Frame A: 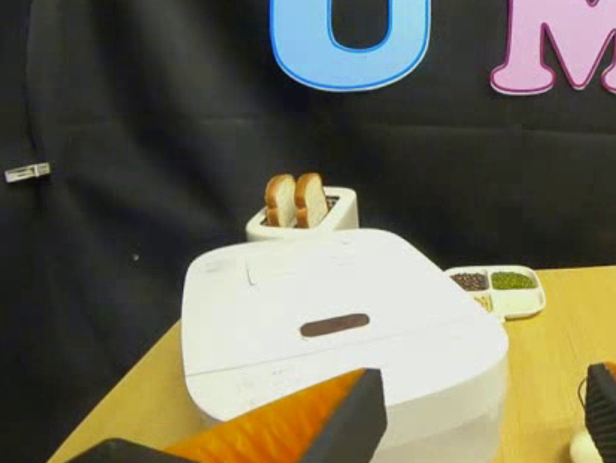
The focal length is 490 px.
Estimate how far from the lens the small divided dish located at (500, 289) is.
65.6 centimetres.
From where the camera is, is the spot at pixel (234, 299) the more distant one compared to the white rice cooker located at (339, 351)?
Yes.
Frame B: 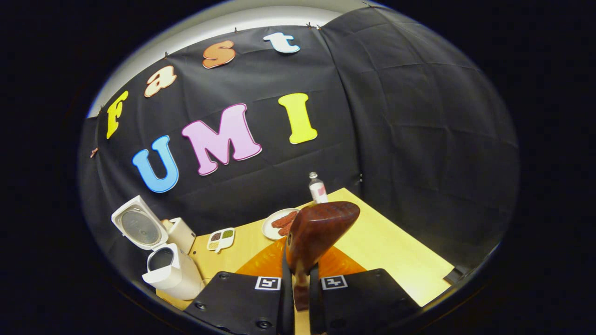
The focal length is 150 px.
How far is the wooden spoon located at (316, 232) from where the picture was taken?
6.3 centimetres.
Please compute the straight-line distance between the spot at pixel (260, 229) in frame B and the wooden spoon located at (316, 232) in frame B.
64.1 centimetres.
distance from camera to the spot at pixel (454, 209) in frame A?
80.0 centimetres.
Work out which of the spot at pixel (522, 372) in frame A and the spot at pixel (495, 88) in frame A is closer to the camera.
The spot at pixel (522, 372) in frame A.
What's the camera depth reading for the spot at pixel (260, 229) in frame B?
61.6 centimetres.
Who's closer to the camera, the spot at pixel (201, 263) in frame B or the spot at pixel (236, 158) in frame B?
The spot at pixel (201, 263) in frame B.
